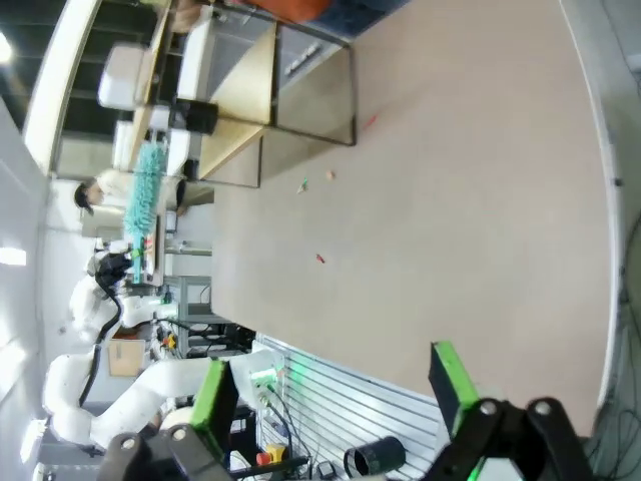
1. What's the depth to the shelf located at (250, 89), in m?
0.57 m
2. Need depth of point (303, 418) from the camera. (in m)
0.96 m
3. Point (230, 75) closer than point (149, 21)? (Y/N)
Y
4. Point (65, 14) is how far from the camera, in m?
4.06 m
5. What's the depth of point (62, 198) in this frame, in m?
4.91 m
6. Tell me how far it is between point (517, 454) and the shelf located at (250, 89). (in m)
0.62 m
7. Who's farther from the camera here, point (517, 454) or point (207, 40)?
point (207, 40)
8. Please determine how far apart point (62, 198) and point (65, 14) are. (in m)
3.30 m
